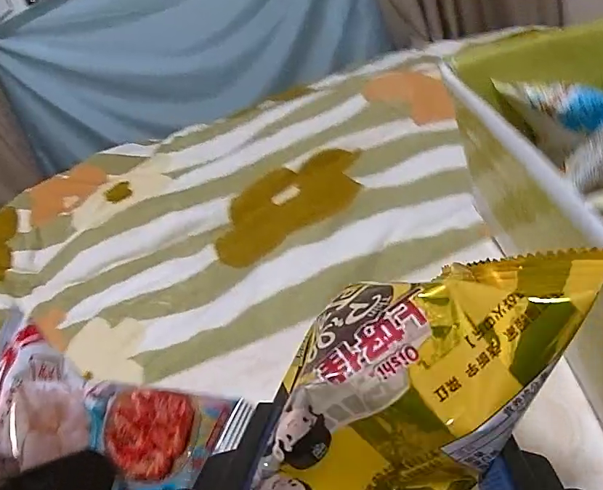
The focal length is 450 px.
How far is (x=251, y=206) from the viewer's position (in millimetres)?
807

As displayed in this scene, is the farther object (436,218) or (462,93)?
(436,218)

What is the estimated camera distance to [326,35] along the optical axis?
1.385 metres

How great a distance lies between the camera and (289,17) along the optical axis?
133.4cm

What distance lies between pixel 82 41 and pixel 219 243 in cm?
102.7

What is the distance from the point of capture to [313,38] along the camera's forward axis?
1384mm

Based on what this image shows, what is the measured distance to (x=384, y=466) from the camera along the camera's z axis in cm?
8.0

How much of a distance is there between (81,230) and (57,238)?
0.312 feet

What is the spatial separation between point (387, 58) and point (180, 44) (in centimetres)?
67.0

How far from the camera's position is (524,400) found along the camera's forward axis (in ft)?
0.243

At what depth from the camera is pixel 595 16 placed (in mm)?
1000

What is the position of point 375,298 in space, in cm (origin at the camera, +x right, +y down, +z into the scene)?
(1.6, 1.2, 9.9)

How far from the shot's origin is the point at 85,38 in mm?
1243

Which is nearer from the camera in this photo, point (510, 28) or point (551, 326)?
point (551, 326)

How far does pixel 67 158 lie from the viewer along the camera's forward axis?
58.24 inches

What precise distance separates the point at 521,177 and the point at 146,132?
1.504 meters

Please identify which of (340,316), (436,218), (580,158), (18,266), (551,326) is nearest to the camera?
(551,326)

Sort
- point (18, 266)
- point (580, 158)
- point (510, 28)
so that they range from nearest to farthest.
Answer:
point (580, 158)
point (18, 266)
point (510, 28)

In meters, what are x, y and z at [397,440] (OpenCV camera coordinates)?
(0.018, 0.038, 0.079)

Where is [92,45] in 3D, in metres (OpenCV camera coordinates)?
(-0.711, -0.672, 1.265)

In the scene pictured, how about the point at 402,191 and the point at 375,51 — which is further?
the point at 375,51

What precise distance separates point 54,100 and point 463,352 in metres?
1.649

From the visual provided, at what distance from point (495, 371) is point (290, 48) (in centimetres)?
149.0
